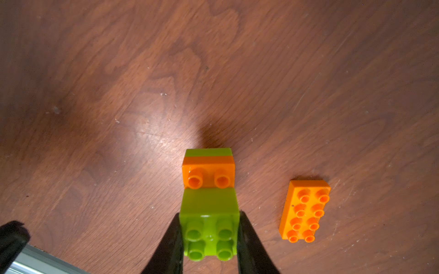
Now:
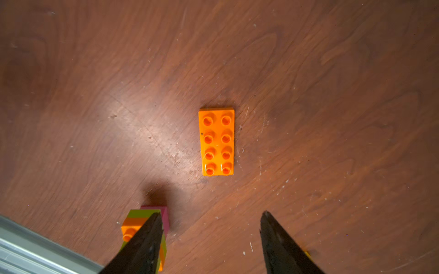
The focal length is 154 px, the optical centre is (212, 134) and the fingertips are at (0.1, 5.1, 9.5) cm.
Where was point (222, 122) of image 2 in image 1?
[320, 200]
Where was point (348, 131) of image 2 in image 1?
[430, 201]
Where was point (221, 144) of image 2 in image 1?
[313, 217]
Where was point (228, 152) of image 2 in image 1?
[317, 223]
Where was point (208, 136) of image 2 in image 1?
[302, 210]
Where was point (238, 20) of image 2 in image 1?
[352, 107]
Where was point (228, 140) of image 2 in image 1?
[321, 214]
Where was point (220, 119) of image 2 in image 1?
[317, 196]
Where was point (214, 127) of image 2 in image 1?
[309, 203]
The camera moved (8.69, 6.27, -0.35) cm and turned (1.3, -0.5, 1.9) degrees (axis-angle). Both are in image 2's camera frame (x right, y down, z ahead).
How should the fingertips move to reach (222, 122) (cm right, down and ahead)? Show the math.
In image 1: (320, 200)
Lens distortion: small
With the camera's turn undone = (320, 200) rotated by (-1.3, 0.5, -1.9) degrees = (325, 201)
Shift in x = 325 - 222 = 103 px
Pixels from centre = 325 - 212 = 113 px
Depth = (focal length · move right - pixels from centre · move ahead) / shift = (154 · 8.69 - 113 · (-0.35)) / 103 = (1338.26 - (-39.55)) / 103 = 1377.81 / 103 = 13.4 cm
Right of the camera = (x - centre x) · depth / focal length = (222 - 212) · 13.4 / 154 = 0.9 cm
Down from the camera = (y - centre y) · depth / focal length = (122 - 134) · 13.4 / 154 = -1.0 cm
From the fingertips = (right, down, depth) - fingertips = (0.9, -1.0, 13.4) - (0.1, 5.1, 9.5) = (0.8, -6.1, 3.9) cm
If I closed now, would that point be between the fingertips? no
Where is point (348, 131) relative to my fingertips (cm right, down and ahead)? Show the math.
In image 1: (430, 201)
Lens distortion: small
With the camera's turn undone = (430, 201) rotated by (-1.3, 0.5, -1.9) degrees = (438, 199)
Shift in x = 438 - 348 = 90 px
Pixels from centre = 438 - 212 = 226 px
Depth = (focal length · move right - pixels from centre · move ahead) / shift = (154 · 8.69 - 226 · (-0.35)) / 90 = (1338.26 - (-79.1)) / 90 = 1417.36 / 90 = 15.7 cm
Right of the camera = (x - centre x) · depth / focal length = (348 - 212) · 15.7 / 154 = 13.9 cm
Down from the camera = (y - centre y) · depth / focal length = (131 - 134) · 15.7 / 154 = -0.3 cm
From the fingertips = (right, down, depth) - fingertips = (13.9, -0.3, 15.7) - (0.1, 5.1, 9.5) = (13.8, -5.4, 6.2) cm
If I closed now, would that point be between the fingertips? no
